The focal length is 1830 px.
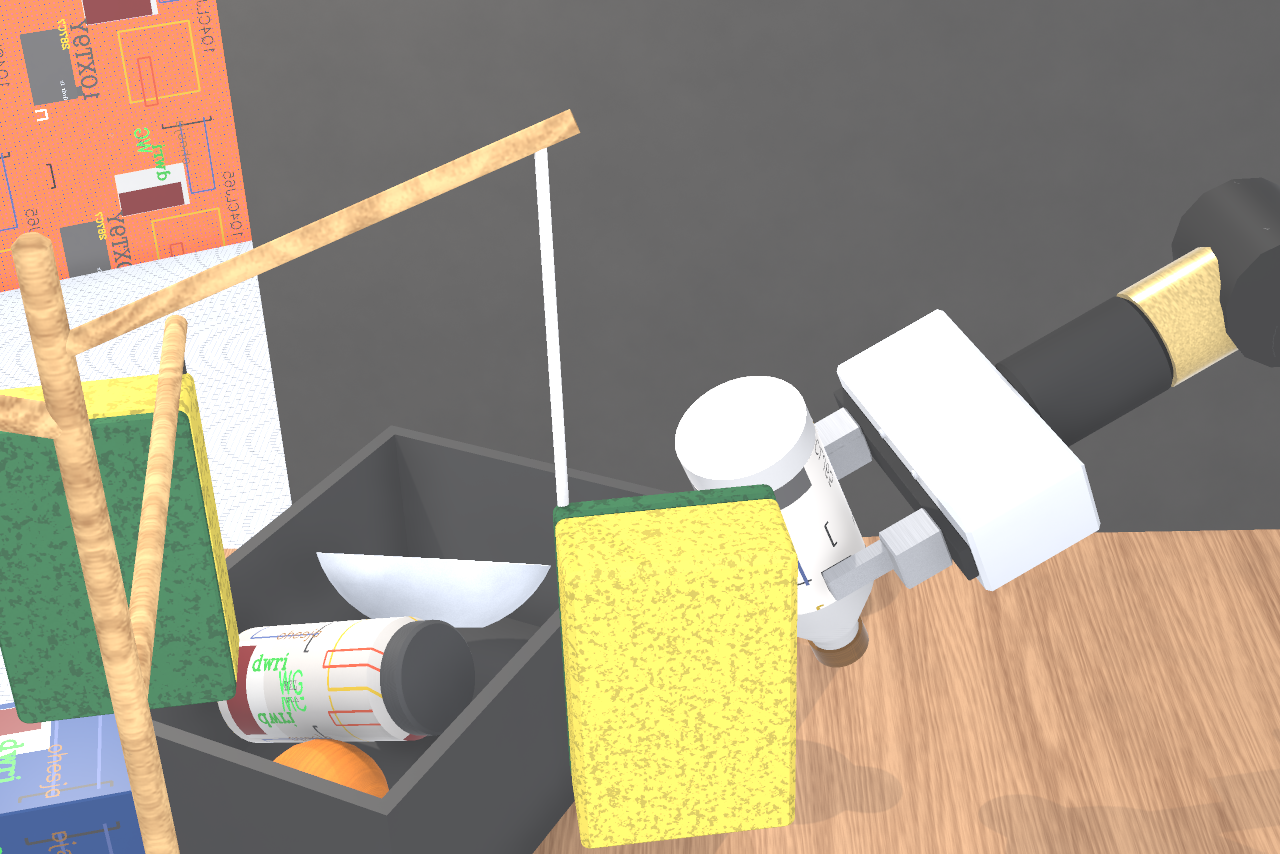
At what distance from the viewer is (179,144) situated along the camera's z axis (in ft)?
11.594

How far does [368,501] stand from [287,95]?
0.393 m

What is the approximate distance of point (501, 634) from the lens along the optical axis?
1.137m

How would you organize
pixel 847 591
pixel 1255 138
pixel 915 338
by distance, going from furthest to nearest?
pixel 1255 138 > pixel 915 338 > pixel 847 591

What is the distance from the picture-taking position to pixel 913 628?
1.133 meters

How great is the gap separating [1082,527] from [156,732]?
1.485 ft

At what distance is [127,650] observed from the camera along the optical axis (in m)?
0.450

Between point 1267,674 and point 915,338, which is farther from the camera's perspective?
point 1267,674

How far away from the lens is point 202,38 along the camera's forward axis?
3.463 metres

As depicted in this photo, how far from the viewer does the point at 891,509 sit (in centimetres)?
152.7

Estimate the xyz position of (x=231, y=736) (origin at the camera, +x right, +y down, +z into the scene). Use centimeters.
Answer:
(-23.1, 17.5, 103.4)

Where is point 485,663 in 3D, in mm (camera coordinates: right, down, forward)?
(-94, 144, 1112)

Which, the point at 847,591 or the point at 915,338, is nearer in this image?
the point at 847,591

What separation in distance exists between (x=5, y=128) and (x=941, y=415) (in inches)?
113.09

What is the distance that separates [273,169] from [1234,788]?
818 millimetres

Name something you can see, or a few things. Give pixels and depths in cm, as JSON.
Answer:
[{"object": "jar", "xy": [350, 681], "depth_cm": 92.3}, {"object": "bottle", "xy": [805, 487], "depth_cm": 83.4}]

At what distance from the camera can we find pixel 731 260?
4.648ft

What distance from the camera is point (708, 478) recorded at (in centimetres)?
82.3
